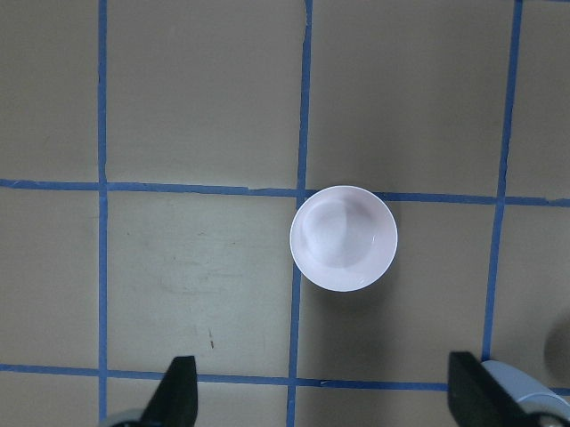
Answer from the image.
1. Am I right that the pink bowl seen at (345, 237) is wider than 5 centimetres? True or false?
true
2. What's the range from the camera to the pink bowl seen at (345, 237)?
approx. 500 millimetres
